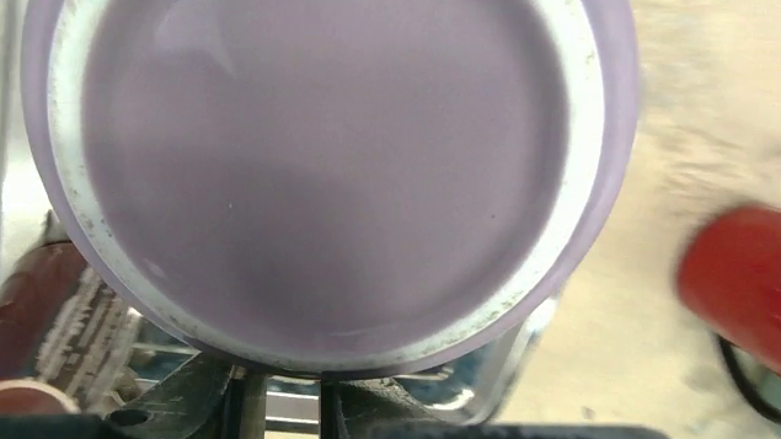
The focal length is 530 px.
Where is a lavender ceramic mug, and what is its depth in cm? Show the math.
Location: (330, 98)
Edge pixels: (33, 151), (629, 151)
Size in the image = 629 - 33 = 596 px
Real size ≈ 8.8 cm
Depth = focal length · real size / size in the image = 530 · 8.8 / 596 = 7.8 cm
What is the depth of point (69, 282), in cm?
22.8
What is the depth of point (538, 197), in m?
0.077
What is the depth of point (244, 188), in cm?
7.6
